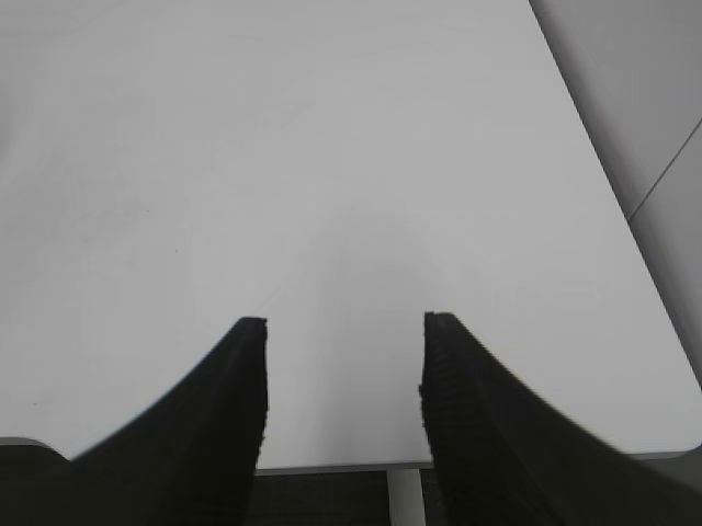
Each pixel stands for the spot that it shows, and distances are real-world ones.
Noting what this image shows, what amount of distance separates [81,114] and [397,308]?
1.099ft

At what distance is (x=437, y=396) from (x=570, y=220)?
389mm

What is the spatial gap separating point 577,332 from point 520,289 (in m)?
0.049

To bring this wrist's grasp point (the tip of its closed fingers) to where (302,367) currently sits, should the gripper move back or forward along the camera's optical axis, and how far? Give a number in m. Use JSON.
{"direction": "forward", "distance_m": 0.242}

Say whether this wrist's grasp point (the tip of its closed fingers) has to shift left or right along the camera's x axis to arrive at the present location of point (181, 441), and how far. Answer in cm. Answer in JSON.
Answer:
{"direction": "left", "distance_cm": 2.2}

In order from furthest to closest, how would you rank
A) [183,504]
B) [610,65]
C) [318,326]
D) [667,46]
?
[610,65] → [667,46] → [318,326] → [183,504]

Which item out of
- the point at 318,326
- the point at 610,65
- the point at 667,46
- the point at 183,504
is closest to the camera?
the point at 183,504

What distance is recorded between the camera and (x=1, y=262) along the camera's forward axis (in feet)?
1.293

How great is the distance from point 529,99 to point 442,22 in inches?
5.85

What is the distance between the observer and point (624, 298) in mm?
412

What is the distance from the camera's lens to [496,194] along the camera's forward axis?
46.7cm

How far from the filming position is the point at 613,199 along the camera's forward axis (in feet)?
1.551

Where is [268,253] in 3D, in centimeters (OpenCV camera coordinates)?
(-6.6, 0.8, 41.5)

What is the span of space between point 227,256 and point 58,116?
220 millimetres

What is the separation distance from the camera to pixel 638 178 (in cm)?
48.0

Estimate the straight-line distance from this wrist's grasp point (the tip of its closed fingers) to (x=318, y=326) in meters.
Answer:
0.264

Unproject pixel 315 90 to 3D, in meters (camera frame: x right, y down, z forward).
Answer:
(-0.038, -0.151, 0.533)

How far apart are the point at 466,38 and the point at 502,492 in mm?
603

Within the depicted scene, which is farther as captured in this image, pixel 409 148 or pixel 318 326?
pixel 409 148

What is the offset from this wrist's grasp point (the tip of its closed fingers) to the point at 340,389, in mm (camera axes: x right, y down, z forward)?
(-7, 72, 235)

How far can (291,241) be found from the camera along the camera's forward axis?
1.389 ft

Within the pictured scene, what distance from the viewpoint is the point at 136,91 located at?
511mm

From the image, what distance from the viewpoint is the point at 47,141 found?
465mm

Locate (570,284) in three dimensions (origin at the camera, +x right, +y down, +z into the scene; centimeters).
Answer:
(16.7, 3.2, 41.7)

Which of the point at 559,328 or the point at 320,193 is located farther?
the point at 320,193

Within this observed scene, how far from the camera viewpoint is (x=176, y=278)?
0.397 metres
